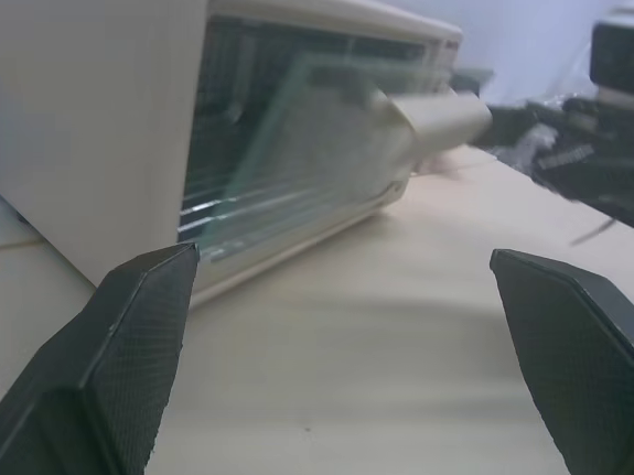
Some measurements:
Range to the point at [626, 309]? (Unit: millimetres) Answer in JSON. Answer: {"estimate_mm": 68}
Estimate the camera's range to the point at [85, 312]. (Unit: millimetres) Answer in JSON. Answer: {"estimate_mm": 66}
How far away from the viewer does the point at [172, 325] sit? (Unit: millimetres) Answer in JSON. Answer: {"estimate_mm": 84}
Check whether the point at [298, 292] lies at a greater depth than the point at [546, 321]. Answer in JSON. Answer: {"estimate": true}
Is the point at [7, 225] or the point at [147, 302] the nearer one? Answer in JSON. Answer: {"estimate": "point at [147, 302]"}
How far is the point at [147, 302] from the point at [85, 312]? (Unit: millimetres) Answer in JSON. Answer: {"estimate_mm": 9}
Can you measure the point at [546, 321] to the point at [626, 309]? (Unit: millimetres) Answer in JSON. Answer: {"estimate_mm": 14}
